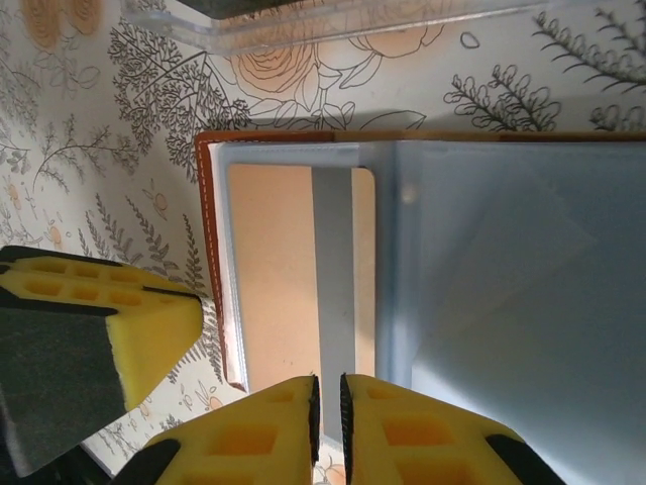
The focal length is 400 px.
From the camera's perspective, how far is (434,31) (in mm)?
90

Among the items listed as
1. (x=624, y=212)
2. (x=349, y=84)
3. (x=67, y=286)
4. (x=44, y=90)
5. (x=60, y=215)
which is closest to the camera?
(x=624, y=212)

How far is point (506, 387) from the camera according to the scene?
3.63 inches

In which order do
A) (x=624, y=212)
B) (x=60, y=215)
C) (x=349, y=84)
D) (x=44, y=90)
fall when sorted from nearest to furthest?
1. (x=624, y=212)
2. (x=349, y=84)
3. (x=44, y=90)
4. (x=60, y=215)

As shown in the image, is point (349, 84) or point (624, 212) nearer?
point (624, 212)

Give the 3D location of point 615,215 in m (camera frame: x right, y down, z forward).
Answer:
(0.054, -0.005, 0.072)

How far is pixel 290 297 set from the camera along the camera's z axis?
4.88 inches

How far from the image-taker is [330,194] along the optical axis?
105 millimetres

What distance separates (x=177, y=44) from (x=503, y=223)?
0.410 feet

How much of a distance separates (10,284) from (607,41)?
163 mm

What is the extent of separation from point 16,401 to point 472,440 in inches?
4.85

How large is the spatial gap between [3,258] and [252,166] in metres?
0.094

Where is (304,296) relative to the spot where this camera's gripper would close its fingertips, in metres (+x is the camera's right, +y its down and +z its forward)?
(-0.008, -0.019, 0.027)

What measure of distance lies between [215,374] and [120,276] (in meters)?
0.063

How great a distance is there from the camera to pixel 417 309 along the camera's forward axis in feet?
0.332

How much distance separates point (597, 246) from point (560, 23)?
4.4cm

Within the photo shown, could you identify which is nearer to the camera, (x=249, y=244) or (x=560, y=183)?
(x=560, y=183)

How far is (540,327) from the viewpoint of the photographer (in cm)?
8.4

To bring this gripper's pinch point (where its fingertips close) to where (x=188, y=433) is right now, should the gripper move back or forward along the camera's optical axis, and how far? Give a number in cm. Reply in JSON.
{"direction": "back", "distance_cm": 2.7}

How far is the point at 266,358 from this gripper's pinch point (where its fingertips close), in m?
0.052

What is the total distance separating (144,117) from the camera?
0.527 feet

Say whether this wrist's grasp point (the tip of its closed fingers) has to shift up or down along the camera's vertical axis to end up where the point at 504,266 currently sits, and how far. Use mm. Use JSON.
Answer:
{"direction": "up", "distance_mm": 30}

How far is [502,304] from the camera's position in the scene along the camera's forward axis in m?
0.088

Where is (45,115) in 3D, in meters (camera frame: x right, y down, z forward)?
(-0.152, -0.068, 0.211)

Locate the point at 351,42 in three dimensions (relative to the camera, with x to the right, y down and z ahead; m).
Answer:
(0.007, -0.052, 0.102)

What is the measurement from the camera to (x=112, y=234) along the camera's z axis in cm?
20.3

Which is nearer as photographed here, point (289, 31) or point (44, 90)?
point (289, 31)
